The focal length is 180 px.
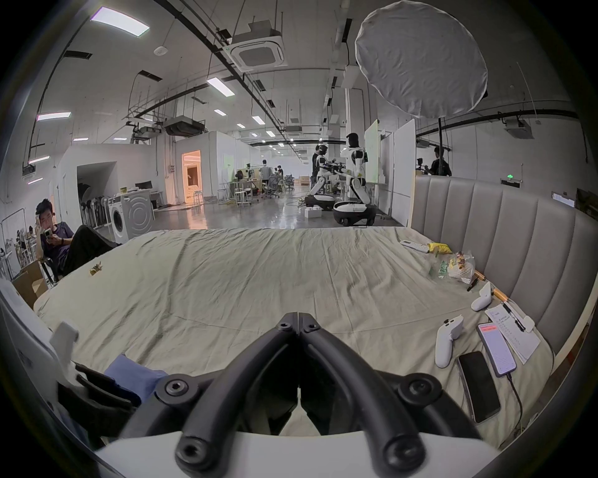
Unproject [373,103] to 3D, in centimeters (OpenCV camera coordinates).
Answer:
(258.2, -473.7, 458.6)

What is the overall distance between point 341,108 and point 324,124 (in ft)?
3.720

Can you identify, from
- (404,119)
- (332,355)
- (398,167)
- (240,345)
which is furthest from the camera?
(404,119)

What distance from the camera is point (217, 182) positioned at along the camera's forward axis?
643.6cm

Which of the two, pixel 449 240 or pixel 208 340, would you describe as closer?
pixel 208 340

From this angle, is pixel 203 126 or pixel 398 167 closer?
pixel 398 167

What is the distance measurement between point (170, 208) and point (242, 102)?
16.759ft

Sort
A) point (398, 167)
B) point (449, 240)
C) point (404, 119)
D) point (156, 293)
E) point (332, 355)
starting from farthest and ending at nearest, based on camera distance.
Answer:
1. point (404, 119)
2. point (398, 167)
3. point (449, 240)
4. point (156, 293)
5. point (332, 355)

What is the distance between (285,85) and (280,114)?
154.1 centimetres

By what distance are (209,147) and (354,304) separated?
7818 millimetres

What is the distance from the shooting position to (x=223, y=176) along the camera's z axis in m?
6.631

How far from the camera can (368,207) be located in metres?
2.725

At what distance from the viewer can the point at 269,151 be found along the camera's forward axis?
6967mm

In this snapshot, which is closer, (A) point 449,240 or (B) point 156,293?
(B) point 156,293

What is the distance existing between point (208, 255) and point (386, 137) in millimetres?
4029

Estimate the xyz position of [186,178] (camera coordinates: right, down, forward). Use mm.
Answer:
(-4911, -2636, 6379)

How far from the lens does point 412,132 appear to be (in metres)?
1.944

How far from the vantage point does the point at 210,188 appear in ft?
21.316

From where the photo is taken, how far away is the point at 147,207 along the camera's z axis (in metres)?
2.069

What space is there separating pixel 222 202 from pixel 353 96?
19.673 ft

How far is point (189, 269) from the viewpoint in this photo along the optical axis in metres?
0.572

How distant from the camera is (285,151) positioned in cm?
690.9

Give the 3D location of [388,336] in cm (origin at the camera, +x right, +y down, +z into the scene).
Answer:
(18.7, 20.4, 30.4)
